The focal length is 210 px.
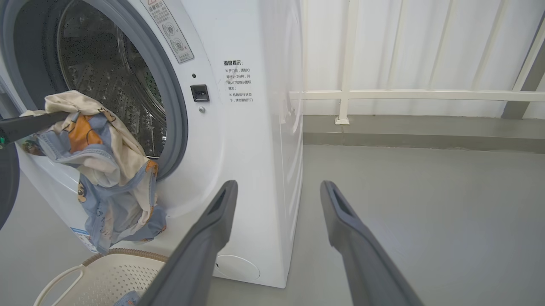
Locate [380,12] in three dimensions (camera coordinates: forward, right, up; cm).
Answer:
(81.6, 43.4, 56.4)

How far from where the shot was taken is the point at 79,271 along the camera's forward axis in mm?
408

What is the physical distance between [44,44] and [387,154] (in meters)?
1.07

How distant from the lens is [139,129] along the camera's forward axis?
588mm

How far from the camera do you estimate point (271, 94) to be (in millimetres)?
242

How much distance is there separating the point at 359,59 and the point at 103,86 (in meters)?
0.95

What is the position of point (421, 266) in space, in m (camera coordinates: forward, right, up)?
(0.483, 0.353, -0.269)

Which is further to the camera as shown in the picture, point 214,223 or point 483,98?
point 483,98

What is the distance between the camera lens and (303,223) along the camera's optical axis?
627mm

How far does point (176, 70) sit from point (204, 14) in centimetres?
8.3

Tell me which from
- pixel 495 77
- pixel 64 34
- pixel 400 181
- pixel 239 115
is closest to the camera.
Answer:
pixel 239 115

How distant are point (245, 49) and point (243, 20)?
0.03 meters

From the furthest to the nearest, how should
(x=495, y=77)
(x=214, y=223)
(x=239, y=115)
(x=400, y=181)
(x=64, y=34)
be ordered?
1. (x=495, y=77)
2. (x=400, y=181)
3. (x=64, y=34)
4. (x=239, y=115)
5. (x=214, y=223)

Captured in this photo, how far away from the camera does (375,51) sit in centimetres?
89.0

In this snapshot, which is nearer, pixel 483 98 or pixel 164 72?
pixel 164 72

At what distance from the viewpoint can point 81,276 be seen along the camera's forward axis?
15.93 inches

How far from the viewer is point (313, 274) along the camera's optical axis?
19.38 inches

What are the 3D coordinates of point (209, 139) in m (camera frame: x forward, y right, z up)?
(0.298, -0.090, 0.020)

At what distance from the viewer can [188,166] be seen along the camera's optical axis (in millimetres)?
337

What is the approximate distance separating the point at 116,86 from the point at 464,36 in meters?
1.27

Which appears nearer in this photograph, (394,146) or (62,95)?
(62,95)

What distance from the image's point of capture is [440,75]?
2.928ft

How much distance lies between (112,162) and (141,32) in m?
0.17
